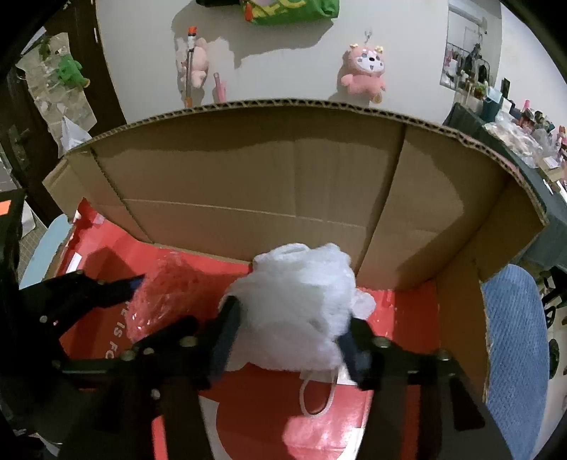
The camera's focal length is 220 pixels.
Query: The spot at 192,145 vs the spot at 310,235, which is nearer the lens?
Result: the spot at 192,145
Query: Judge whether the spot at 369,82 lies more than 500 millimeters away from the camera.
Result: yes
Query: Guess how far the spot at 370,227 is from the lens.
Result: 118 millimeters
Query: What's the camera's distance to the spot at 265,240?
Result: 154 millimeters
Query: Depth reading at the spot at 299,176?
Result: 102 millimeters
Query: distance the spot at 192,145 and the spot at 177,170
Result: 25 millimeters
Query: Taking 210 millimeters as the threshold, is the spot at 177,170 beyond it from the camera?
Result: no
